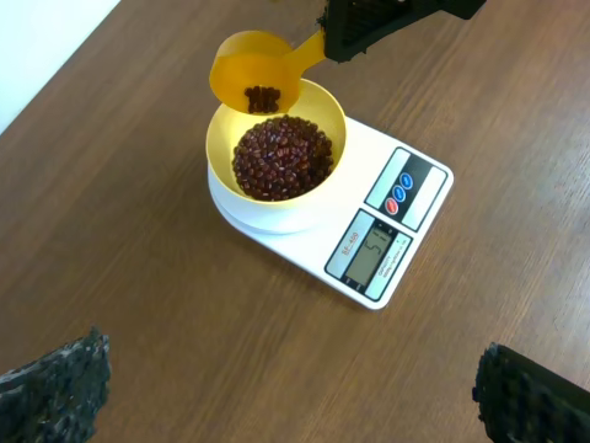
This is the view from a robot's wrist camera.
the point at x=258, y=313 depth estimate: 371 mm
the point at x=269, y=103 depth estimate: 289 mm
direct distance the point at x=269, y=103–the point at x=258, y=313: 189 mm
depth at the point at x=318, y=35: 243 mm
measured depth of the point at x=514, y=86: 412 mm
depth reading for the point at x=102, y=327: 386 mm
